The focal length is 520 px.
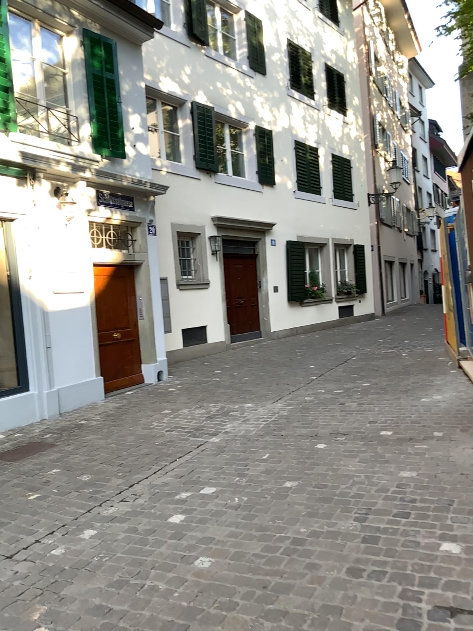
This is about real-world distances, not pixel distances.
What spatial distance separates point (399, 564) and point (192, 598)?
37.7 inches

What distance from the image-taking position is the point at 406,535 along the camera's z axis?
268 cm

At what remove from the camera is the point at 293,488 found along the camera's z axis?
3482 mm

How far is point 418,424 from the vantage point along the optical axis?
4.61 metres

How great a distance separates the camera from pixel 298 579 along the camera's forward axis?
94.3 inches

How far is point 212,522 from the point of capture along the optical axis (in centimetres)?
309

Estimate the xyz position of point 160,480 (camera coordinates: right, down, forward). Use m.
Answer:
(-0.56, 1.28, 3.90)

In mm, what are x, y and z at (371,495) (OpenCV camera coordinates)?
(838, 1146, 3221)

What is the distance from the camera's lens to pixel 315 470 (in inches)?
148

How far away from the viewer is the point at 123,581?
2.52m

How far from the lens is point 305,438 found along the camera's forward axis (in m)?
4.55

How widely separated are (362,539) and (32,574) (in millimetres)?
1702

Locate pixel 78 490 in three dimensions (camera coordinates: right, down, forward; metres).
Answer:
(-1.15, 1.33, 3.85)

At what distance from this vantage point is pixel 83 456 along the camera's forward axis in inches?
185
